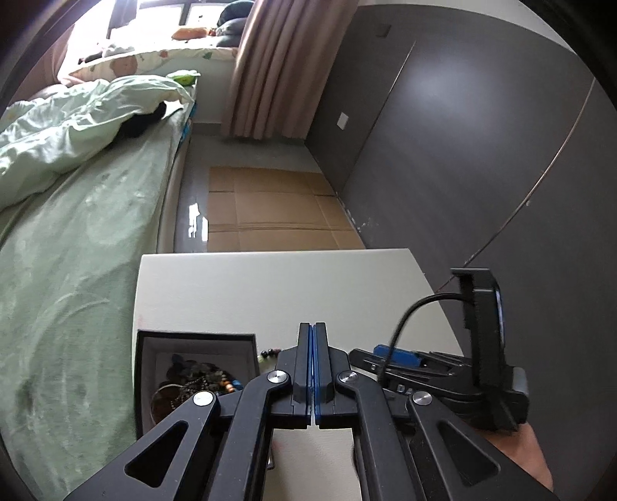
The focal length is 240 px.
<question>What is the depth value of point column 221, row 298?
[1] 257mm
[2] 365mm</question>
<answer>1</answer>
<question>Point column 407, row 115 and the open black square jewelry box at column 196, row 369: which one is nearer to the camera?
[1] point column 407, row 115
[2] the open black square jewelry box at column 196, row 369</question>
<answer>2</answer>
<question>What is the direct line distance between the open black square jewelry box at column 196, row 369 and point column 407, row 115?
[1] 1007mm
[2] 1575mm</question>
<answer>1</answer>
<question>Distance from point column 400, row 174 to point column 412, row 245?
[1] 202mm
[2] 286mm</question>
<answer>2</answer>
<question>camera to point column 495, row 166 distance pls
[1] 695mm
[2] 470mm
[3] 318mm
[4] 1028mm</question>
<answer>2</answer>
<question>distance camera point column 326, row 158
[1] 13062mm
[2] 1332mm
[3] 2852mm
[4] 6103mm</question>
<answer>2</answer>
<question>quick check: point column 234, row 172 or point column 412, row 245 closer to cam?
[1] point column 234, row 172
[2] point column 412, row 245</question>
<answer>2</answer>
<question>need distance point column 495, row 166 to point column 326, row 158
[1] 1848mm
[2] 1033mm
[3] 3304mm</question>
<answer>2</answer>
